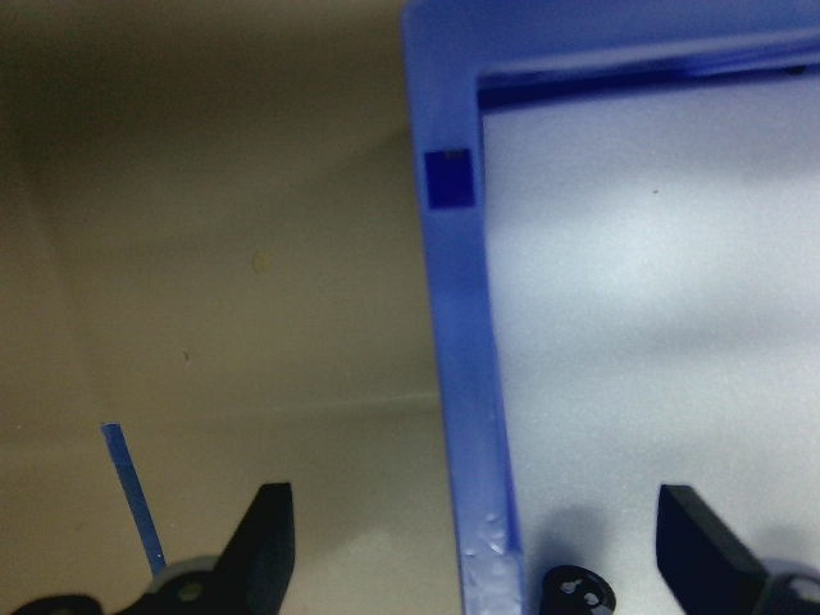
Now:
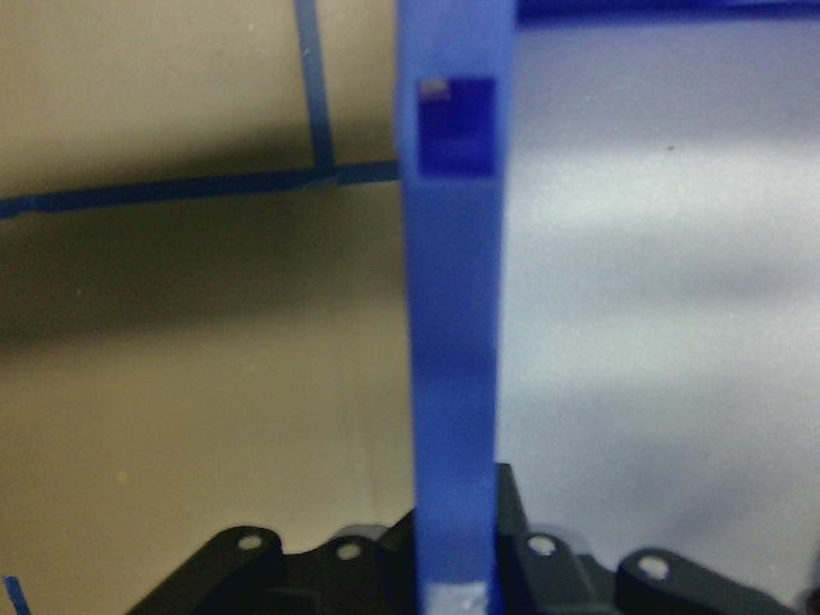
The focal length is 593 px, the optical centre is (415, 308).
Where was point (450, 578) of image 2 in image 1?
moved
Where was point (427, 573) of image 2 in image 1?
moved
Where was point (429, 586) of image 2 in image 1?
moved
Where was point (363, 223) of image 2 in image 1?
out of view
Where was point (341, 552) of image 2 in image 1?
on the gripper
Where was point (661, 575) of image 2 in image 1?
on the gripper
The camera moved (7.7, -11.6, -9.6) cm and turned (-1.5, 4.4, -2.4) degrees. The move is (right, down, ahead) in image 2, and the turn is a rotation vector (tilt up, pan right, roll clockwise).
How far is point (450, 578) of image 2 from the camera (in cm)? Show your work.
Same point in image 1: it moved, so can't triangulate
Depth by eye ≈ 11.1 cm
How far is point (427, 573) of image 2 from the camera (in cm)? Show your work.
Same point in image 1: it moved, so can't triangulate
Depth by eye ≈ 11.0 cm
